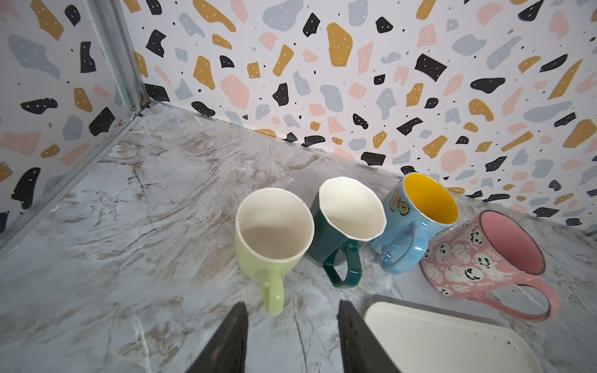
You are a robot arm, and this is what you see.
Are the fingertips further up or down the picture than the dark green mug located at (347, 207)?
Down
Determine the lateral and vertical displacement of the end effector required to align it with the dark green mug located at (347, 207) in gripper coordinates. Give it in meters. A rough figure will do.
Right 0.08 meters, down 0.06 meters
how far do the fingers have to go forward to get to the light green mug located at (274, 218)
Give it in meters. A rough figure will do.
Roughly 0.16 meters
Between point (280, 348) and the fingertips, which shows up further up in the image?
The fingertips
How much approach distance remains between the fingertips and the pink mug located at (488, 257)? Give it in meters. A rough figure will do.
Roughly 0.14 meters
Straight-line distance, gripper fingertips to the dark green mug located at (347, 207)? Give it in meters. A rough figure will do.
Roughly 0.21 meters
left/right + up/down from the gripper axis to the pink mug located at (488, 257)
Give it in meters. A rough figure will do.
Right 0.24 meters, down 0.09 meters
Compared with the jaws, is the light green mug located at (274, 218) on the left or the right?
Left
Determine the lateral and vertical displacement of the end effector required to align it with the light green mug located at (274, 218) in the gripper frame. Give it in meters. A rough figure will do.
Left 0.02 meters, down 0.05 meters
